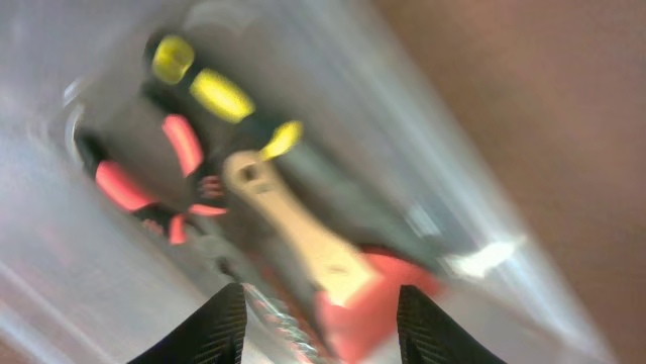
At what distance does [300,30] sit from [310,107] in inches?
2.08

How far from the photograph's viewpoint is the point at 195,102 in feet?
0.662

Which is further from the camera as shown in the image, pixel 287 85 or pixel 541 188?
pixel 541 188

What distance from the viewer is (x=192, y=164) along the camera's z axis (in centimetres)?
19.9

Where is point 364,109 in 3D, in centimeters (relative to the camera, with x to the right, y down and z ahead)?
(3.3, -5.2, 23.8)

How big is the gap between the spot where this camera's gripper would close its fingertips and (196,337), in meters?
0.040

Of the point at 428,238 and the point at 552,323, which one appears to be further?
the point at 552,323

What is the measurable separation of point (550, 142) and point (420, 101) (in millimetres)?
116

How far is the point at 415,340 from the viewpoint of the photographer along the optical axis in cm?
7.8

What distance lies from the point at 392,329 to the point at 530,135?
0.613 feet

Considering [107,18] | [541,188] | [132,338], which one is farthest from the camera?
[541,188]

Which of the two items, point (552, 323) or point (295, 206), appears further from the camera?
point (552, 323)

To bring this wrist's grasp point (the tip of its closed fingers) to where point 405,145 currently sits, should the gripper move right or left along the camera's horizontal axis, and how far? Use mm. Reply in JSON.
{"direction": "right", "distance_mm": 64}

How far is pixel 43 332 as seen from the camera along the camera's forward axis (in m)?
0.226

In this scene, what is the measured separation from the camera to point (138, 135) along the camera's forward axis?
0.721ft

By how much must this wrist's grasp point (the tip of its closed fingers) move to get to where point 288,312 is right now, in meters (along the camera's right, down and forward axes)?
(-0.022, 0.056, 0.130)

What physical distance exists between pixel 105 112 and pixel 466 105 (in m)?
0.257

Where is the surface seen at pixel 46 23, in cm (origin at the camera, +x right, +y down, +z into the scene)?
(-17.2, -9.9, 20.5)

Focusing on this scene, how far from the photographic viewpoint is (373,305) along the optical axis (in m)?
0.240

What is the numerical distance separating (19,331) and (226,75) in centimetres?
22.6

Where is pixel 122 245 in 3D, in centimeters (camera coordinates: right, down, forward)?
(-13.8, 4.5, 22.7)

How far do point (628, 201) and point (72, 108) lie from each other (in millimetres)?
437

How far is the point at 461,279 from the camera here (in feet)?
0.869

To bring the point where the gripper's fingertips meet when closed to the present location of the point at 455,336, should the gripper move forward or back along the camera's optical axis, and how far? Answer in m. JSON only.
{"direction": "back", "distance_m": 0.031}

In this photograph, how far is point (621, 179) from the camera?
0.903 ft

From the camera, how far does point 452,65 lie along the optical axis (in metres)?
0.244

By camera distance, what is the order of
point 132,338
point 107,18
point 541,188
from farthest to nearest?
1. point 541,188
2. point 132,338
3. point 107,18
